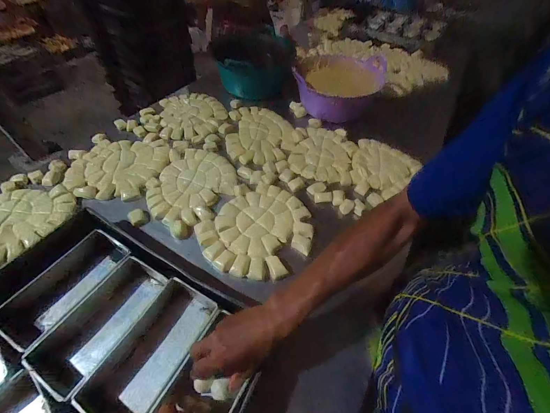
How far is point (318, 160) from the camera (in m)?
0.74
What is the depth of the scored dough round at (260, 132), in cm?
79.1
